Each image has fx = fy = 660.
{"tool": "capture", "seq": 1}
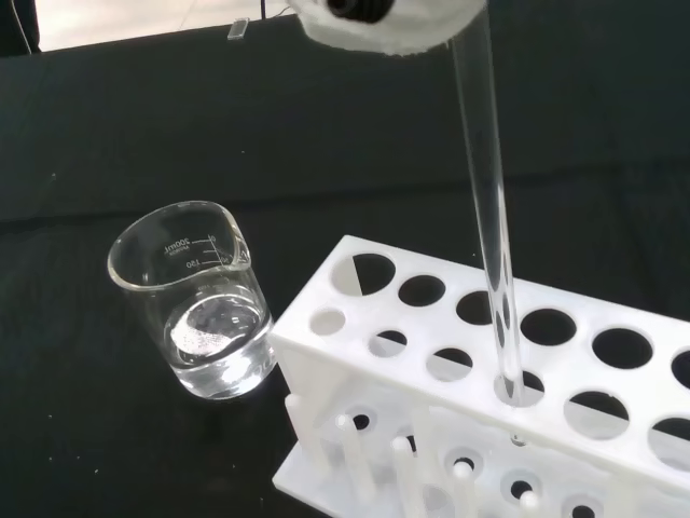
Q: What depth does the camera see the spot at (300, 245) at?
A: about 469mm
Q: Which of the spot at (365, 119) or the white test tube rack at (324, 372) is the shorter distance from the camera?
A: the white test tube rack at (324, 372)
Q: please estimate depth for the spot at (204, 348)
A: about 357mm
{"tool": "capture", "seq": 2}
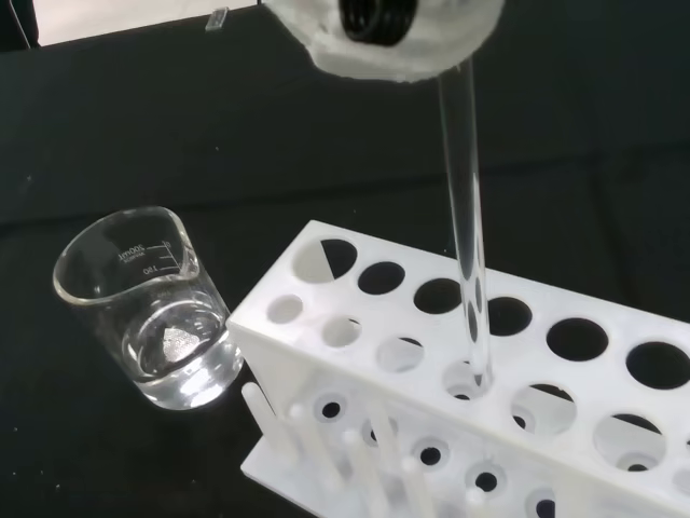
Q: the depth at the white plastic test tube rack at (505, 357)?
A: about 245mm
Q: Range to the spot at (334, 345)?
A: about 268mm
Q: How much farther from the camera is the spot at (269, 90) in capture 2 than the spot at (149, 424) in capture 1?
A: 227mm
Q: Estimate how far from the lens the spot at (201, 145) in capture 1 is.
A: about 592mm
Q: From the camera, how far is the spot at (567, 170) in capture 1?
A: about 475mm
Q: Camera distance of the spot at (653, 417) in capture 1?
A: about 234mm
